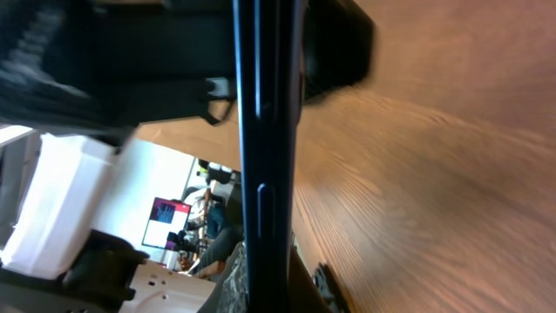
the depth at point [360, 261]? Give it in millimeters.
510 millimeters.
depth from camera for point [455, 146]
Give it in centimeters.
39.6 centimeters.
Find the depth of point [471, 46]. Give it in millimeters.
421 millimeters.
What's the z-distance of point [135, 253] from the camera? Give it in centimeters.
36.4 centimeters.
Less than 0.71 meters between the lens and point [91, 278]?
Yes.
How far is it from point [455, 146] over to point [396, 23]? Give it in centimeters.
36.7 centimeters.
